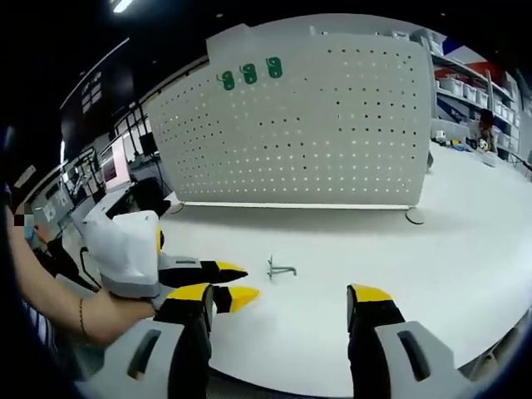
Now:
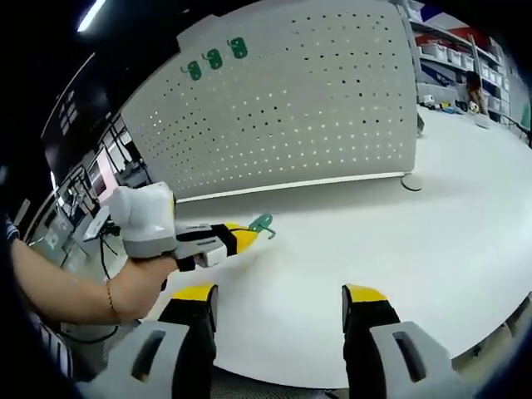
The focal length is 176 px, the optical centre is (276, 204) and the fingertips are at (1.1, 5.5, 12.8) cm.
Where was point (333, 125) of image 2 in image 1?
[349, 156]
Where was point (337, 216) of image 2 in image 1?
[342, 240]
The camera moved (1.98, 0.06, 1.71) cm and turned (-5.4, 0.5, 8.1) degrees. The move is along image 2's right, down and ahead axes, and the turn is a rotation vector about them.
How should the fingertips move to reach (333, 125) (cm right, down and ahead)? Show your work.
Match in image 1: (349, 156)
Lens distortion: too large to triangulate
Estimated depth ≈ 28.5 cm
Right of the camera ≈ 10.4 cm
Down from the camera ≈ -14.2 cm
From the fingertips = (right, down, depth) - fingertips = (10.4, -14.2, 28.5) - (1.1, 5.5, 12.8) = (9.3, -19.7, 15.7) cm
Would the fingertips close on that exact spot? no
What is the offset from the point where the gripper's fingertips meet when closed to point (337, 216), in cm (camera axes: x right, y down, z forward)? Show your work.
Match in image 1: (342, 240)
Lens distortion: small
With the camera's turn undone = (342, 240) rotated by (5.4, -0.5, -8.1) degrees = (343, 214)
Shift in x = 343 - 337 = 6 px, too small to triangulate
Estimated depth ≈ 29.2 cm
Right of the camera ≈ 10.6 cm
Down from the camera ≈ 2.1 cm
From the fingertips = (right, down, depth) - fingertips = (10.6, 2.1, 29.2) - (1.1, 5.5, 12.8) = (9.5, -3.4, 16.4) cm
Would the fingertips close on that exact spot? no
